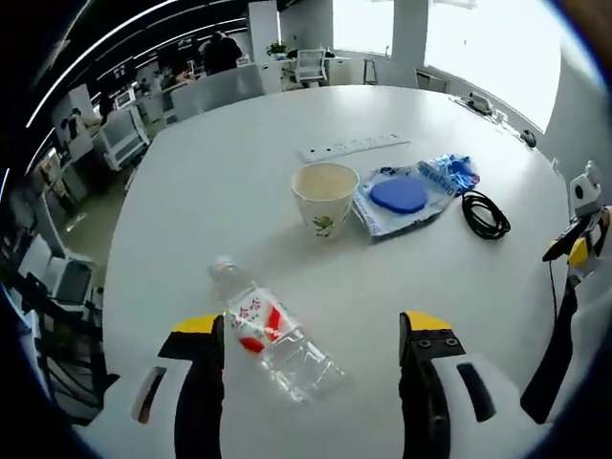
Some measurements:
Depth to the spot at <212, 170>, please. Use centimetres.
37.3
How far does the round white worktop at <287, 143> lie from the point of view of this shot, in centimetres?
42.3
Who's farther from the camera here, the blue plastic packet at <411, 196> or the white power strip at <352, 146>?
white power strip
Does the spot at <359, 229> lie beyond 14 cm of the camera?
Yes.
